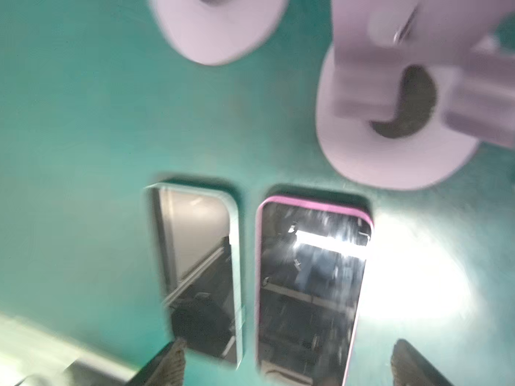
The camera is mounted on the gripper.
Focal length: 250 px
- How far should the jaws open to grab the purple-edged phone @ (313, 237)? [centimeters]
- 7.2 centimeters
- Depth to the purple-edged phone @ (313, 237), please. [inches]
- 6.4 inches
